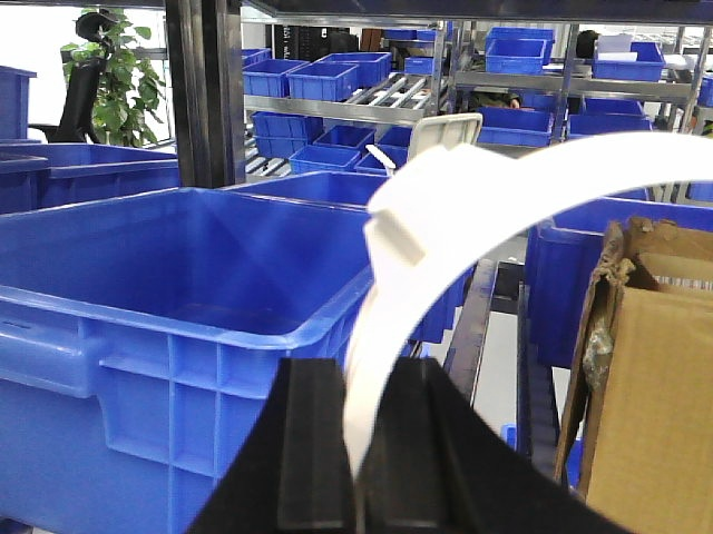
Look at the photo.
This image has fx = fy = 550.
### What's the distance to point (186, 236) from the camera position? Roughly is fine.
0.68 m.

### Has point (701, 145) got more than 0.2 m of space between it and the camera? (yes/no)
No.

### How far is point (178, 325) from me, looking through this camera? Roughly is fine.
0.26 m.

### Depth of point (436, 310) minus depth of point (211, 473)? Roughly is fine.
0.42 m.

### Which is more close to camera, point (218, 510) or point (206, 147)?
Point (218, 510).

